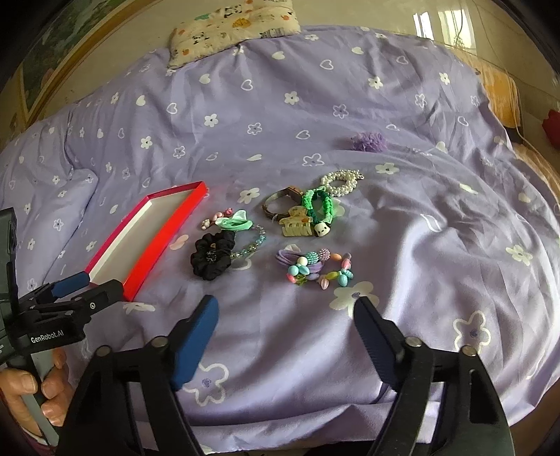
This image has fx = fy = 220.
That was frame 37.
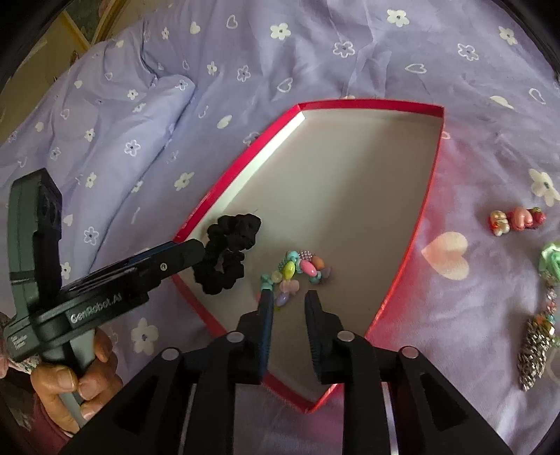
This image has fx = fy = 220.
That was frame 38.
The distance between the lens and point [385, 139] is 197 mm.
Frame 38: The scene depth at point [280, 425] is 85 mm.
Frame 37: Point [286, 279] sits 213 mm from the camera.
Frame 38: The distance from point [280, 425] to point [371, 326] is 74 mm.
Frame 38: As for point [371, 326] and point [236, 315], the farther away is point [236, 315].
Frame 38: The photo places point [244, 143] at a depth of 305 mm.
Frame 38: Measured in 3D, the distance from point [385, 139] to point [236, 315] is 228 mm.
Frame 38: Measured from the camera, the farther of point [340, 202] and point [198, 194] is point [198, 194].
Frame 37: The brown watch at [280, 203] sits 328 mm from the camera.
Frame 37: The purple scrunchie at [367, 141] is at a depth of 380 mm.
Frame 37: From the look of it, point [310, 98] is 503 mm from the camera.
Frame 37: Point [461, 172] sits 289 mm from the camera.
